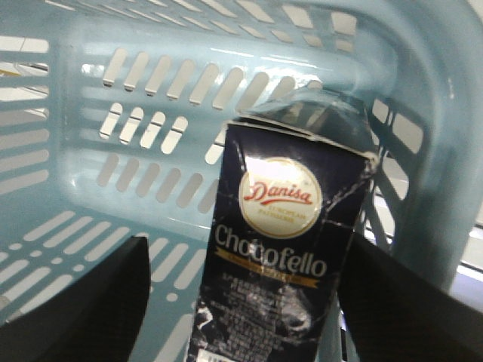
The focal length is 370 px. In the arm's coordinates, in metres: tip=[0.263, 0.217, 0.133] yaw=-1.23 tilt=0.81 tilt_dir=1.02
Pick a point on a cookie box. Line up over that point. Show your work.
Cookie box: at (278, 265)
Going straight down, the gripper lands at: (241, 262)
Error right in the picture ≈ 0.019 m
Error up in the picture ≈ 0.000 m
Picture right, in the arm's axes = (cos(yaw), sin(yaw)) = (cos(-1.23), sin(-1.23)) = (0.334, -0.942)
Picture up, in the arm's axes = (-sin(yaw), cos(yaw)) = (0.942, 0.334)
Move = error right * picture right + error up * picture up = 0.019 * (0.334, -0.942) + 0.000 * (0.942, 0.334) = (0.006, -0.018) m
Target = tip + move = (0.263, 0.217) + (0.006, -0.018) = (0.269, 0.199) m
Distance to move = sqrt(0.006^2 + (-0.018)^2) = 0.019 m
Lined up to begin with (within 0.02 m)? 0.019 < 0.02, so yes
